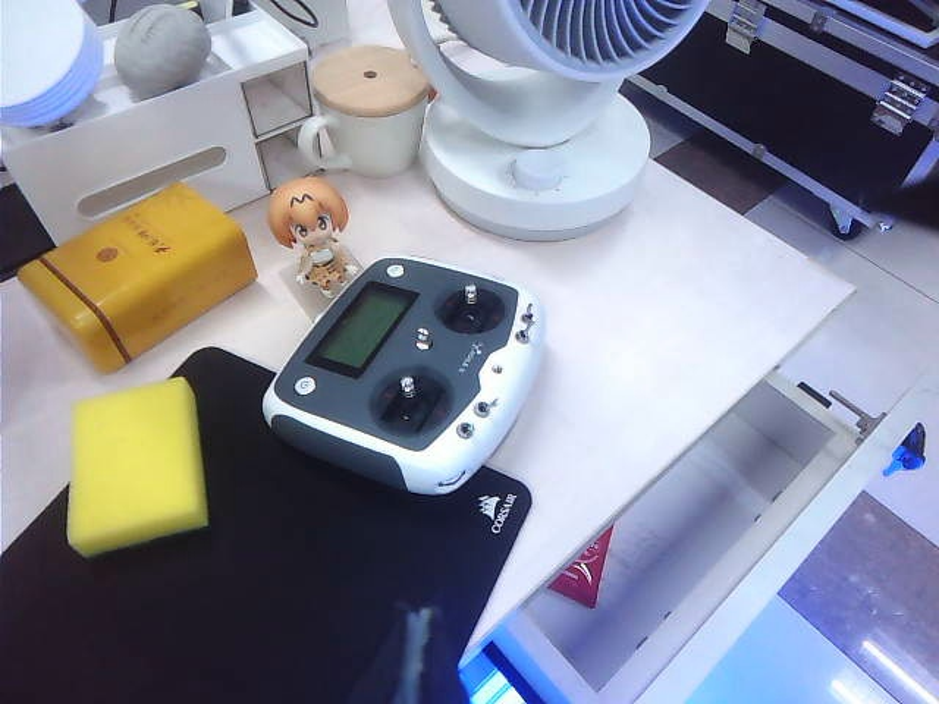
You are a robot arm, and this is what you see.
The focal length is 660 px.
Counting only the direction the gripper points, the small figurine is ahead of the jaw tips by 39.7 cm.
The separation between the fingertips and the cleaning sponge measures 37.0 cm.
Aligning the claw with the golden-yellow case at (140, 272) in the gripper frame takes 23.2 cm to the left and 9.6 cm down.
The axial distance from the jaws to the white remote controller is 31.0 cm.
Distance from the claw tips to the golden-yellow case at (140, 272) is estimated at 44.5 cm.
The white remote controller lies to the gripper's left.
